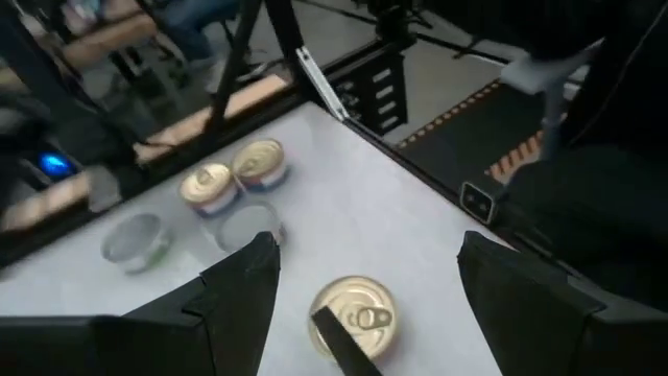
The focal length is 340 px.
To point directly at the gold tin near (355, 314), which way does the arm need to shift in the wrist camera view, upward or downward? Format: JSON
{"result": "down"}

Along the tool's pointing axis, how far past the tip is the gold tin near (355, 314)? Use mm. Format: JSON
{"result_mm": 179}

